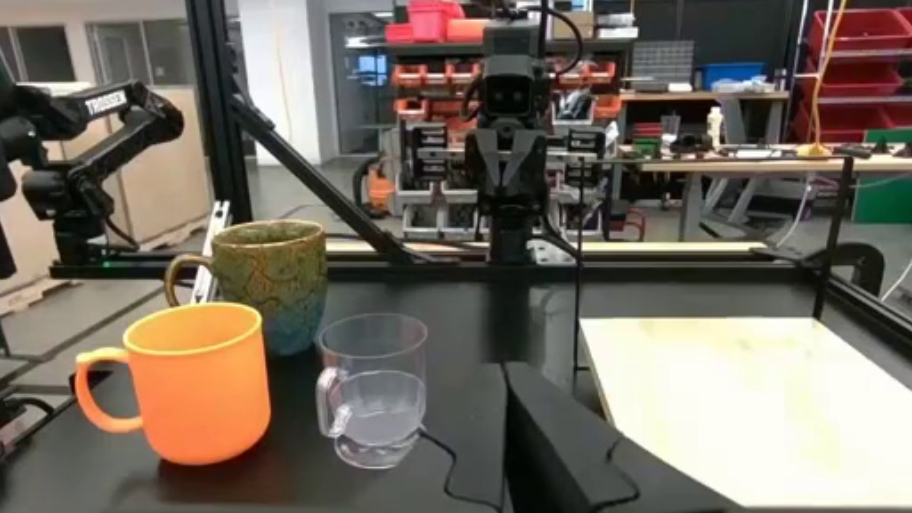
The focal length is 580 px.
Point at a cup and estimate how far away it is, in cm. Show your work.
Position in the image: (195, 358)
Opposite edges: (76, 397), (266, 377)
Size in the image = √((266 − 76)² + (397 − 377)²) = 191 px
True size ≈ 12.2 cm
Distance = focal length × true size / size in the image = 580 × 12.2 / 191 = 37.0 cm
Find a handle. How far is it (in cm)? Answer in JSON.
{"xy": [111, 424], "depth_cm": 38.5}
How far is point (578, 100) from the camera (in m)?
2.119
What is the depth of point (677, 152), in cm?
234.5
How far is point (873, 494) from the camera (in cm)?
29.2
